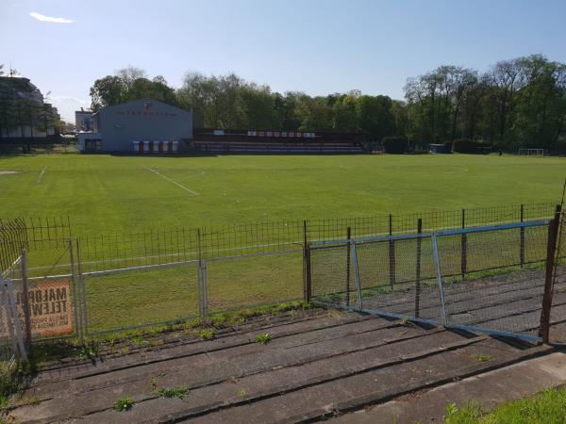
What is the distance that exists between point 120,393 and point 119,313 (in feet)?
14.9

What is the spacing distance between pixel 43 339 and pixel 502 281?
1018 cm

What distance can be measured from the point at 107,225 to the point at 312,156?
57.4m

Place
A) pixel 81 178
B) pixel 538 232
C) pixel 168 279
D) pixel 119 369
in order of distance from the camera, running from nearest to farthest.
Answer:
pixel 119 369
pixel 168 279
pixel 538 232
pixel 81 178

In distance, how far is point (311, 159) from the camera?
222 feet

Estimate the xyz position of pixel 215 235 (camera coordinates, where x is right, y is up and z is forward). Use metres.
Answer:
(-2.62, -0.90, 18.59)

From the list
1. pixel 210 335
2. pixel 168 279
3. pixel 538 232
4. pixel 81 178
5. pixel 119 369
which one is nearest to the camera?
pixel 119 369

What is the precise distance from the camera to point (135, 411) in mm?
5789

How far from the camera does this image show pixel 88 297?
11.6 meters

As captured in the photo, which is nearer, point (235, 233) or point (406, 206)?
point (235, 233)

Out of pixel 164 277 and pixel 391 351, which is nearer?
pixel 391 351

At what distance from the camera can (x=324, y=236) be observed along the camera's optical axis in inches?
703

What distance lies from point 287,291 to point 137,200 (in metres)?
17.4

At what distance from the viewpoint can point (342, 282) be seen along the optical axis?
39.0ft

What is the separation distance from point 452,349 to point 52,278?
680 cm

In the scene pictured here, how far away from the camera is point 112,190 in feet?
101

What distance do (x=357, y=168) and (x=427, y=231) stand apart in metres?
33.2

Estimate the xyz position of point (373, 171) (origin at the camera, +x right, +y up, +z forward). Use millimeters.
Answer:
(8839, 3934, 46906)

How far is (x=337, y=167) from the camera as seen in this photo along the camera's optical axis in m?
52.8

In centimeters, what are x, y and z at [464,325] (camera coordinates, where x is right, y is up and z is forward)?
(310, -194, 816)

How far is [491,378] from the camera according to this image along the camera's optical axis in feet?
20.6

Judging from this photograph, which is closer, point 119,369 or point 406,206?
point 119,369

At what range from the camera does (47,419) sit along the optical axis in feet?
18.5
